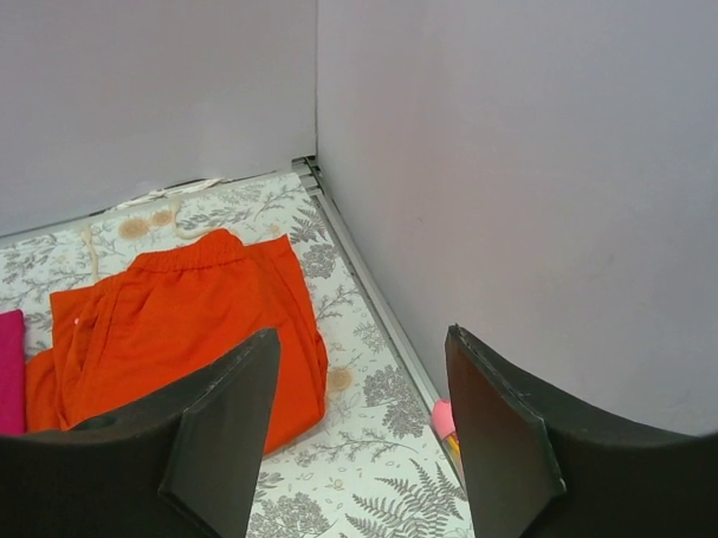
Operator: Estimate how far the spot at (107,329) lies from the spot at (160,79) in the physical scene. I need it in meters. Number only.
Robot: 0.31
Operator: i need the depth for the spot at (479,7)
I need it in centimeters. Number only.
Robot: 33
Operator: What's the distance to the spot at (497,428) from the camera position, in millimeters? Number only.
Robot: 89
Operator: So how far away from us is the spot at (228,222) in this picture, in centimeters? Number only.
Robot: 67
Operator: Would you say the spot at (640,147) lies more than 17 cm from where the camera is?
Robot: yes
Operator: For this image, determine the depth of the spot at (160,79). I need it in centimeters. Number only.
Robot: 58
